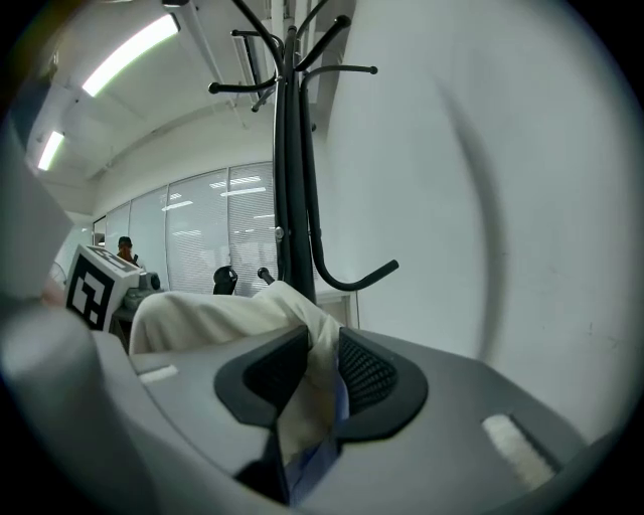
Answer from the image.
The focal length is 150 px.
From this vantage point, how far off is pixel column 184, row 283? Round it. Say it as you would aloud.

One hundred seventy-two centimetres.

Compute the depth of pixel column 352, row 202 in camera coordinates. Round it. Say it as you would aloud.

One hundred eighteen centimetres.

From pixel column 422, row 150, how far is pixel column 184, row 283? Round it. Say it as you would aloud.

Two hundred seventy-nine centimetres.

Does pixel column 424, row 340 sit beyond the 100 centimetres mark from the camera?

No.

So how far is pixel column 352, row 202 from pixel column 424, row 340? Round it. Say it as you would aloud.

One hundred five centimetres.

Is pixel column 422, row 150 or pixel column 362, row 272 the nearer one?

Pixel column 422, row 150.

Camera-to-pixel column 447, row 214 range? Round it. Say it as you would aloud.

Thirty-five centimetres.

